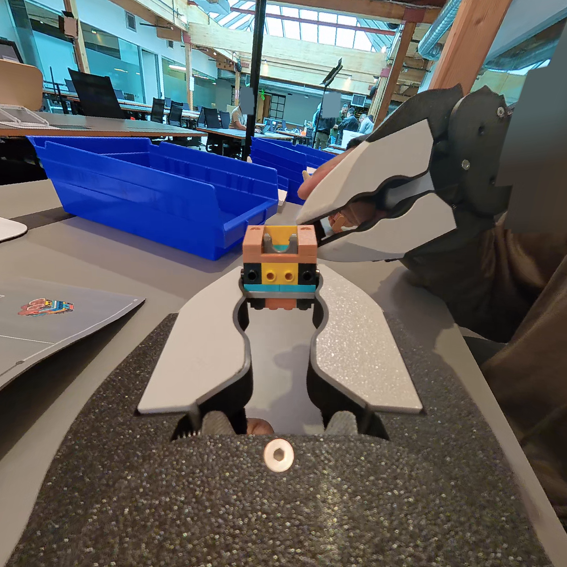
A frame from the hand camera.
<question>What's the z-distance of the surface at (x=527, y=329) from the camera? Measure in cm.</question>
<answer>24cm</answer>
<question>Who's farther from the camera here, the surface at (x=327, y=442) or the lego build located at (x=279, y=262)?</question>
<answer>the lego build located at (x=279, y=262)</answer>
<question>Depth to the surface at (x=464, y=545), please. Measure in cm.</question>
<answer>4cm</answer>
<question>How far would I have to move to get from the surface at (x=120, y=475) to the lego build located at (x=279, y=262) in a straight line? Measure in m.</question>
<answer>0.08m</answer>
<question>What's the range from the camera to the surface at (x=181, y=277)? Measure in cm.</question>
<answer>30cm</answer>
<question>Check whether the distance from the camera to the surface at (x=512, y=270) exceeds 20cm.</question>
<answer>yep</answer>
